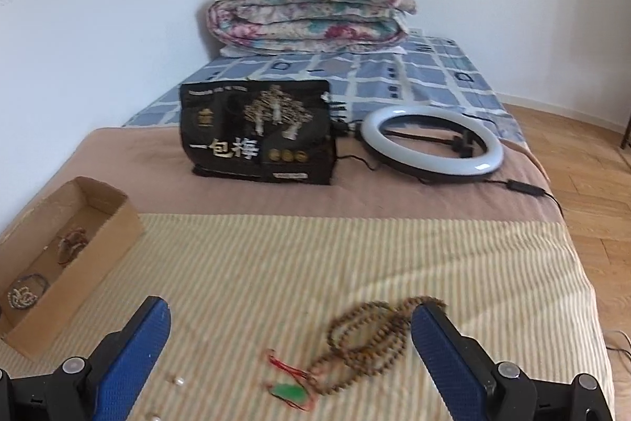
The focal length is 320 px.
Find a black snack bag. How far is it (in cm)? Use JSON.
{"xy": [254, 130], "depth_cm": 45.0}
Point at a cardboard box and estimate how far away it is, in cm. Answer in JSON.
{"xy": [94, 206], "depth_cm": 46.6}
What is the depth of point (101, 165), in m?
0.595
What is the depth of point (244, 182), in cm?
48.8
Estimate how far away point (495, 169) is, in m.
0.420
